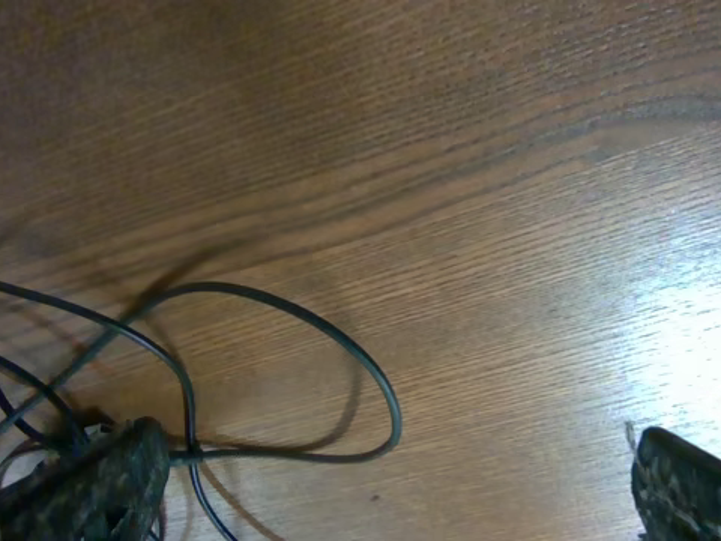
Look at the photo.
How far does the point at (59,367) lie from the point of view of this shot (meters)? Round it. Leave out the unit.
0.24

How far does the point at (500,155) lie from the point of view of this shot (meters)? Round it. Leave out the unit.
0.18

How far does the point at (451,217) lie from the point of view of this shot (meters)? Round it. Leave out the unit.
0.19

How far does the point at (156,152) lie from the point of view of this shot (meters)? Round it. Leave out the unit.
0.20

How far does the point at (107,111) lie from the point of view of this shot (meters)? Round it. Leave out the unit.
0.19

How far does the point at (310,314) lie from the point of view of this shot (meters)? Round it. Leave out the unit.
0.21

